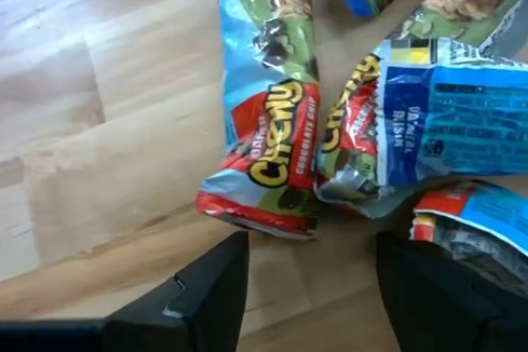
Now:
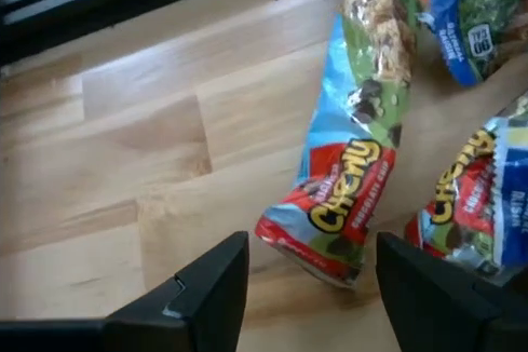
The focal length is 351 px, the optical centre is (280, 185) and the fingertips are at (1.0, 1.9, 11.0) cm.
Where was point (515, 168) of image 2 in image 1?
[393, 86]
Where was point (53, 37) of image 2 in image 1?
out of view
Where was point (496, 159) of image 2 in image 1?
[378, 81]
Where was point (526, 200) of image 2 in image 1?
[406, 119]
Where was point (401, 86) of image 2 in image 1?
[304, 19]
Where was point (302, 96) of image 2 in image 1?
[206, 35]
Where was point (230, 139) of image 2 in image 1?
[126, 85]
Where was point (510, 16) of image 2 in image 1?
out of view
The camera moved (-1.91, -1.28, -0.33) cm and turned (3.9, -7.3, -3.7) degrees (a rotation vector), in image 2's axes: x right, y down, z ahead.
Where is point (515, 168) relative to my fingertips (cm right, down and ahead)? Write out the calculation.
Match in image 1: (393, 86)
Lens distortion: small
Without the rotation = (393, 86) rotated by (-3.9, 7.3, 3.7) degrees = (448, 116)
Disparity in x = 448 - 515 = -67 px
Pixels from centre = 448 - 280 = 168 px
Depth = (focal length × move right - pixels from centre × move ahead) / disparity = (351 × (-1.91) - 168 × (-0.33)) / (-67) = (-670.41 - (-55.44)) / (-67) = -614.97 / (-67) = 9.2 cm
Right of the camera = (x - centre x) × depth / focal length = (515 - 280) × 9.2 / 351 = 6.2 cm
Down from the camera = (y - centre y) × depth / focal length = (168 - 185) × 9.2 / 351 = -0.4 cm
Offset = (right, down, depth) - fingertips = (6.2, -0.4, 9.2) - (1.0, 1.9, 11.0) = (5.2, -2.3, -1.8) cm
Is that point where the fingertips would close? no
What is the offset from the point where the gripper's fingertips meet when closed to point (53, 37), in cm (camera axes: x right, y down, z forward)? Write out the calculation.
Match in image 1: out of view, so can't triangulate
Depth by eye ≈ 17.9 cm
Right of the camera ≈ -11.8 cm
Down from the camera ≈ -7.7 cm
Offset = (right, down, depth) - fingertips = (-11.8, -7.7, 17.9) - (1.0, 1.9, 11.0) = (-12.8, -9.6, 6.9) cm
Is that point where the fingertips would close? no
